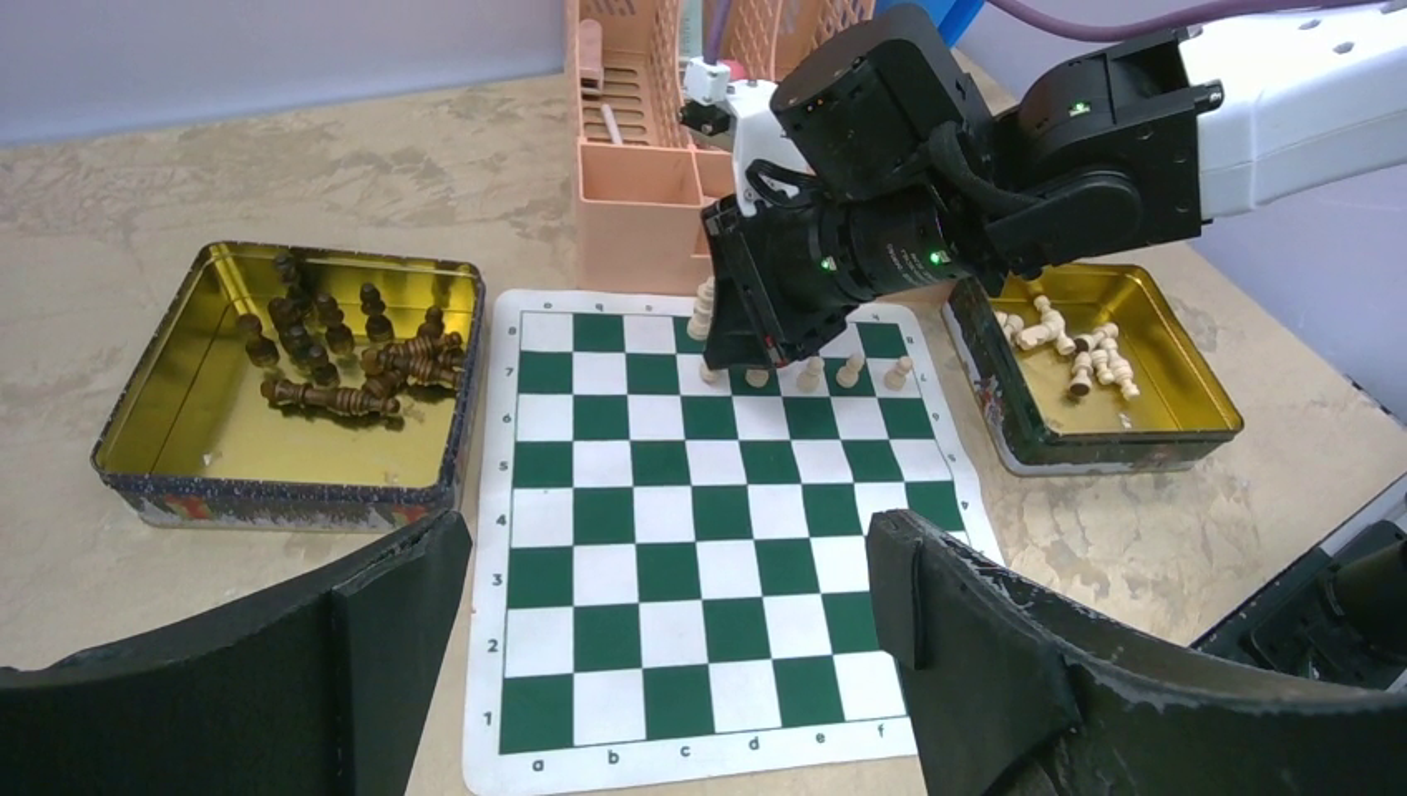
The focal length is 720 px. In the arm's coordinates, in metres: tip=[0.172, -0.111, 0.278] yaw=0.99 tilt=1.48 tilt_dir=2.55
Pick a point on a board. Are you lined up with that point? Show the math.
Board: pixel (676, 659)
Going straight down, the gripper lands at: (611, 769)
Offset right in the picture ≈ 0.031 m
Offset up in the picture ≈ 0.056 m
Picture right, in the arm's axes = (cos(yaw), sin(yaw)) = (cos(0.99), sin(0.99)) = (0.549, 0.836)
Picture up, in the arm's axes = (-sin(yaw), cos(yaw)) = (-0.836, 0.549)
Move = offset right · picture right + offset up · picture up = 0.031 · (0.549, 0.836) + 0.056 · (-0.836, 0.549) = (-0.030, 0.057) m
Target = tip + move = (0.172, -0.111) + (-0.030, 0.057) = (0.142, -0.054) m
Distance to move = √((-0.030)² + 0.057²) = 0.064 m
Lined up (within 0.02 m)? 0.064 ≥ 0.02, so no
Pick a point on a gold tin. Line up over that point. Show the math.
Gold tin: pixel (218, 460)
Going straight down, the gripper lands at: (611, 769)
Offset right in the picture ≈ -0.244 m
Offset up in the picture ≈ 0.152 m
Picture right, in the arm's axes = (cos(yaw), sin(yaw)) = (cos(0.99), sin(0.99)) = (0.549, 0.836)
Picture up, in the arm's axes = (-sin(yaw), cos(yaw)) = (-0.836, 0.549)
Move = offset right · picture right + offset up · picture up = -0.244 · (0.549, 0.836) + 0.152 · (-0.836, 0.549) = (-0.261, -0.121) m
Target = tip + move = (0.172, -0.111) + (-0.261, -0.121) = (-0.089, -0.232) m
Distance to move = √((-0.261)² + (-0.121)²) = 0.288 m
Already lined up (within 0.02 m)? 0.288 ≥ 0.02, so no
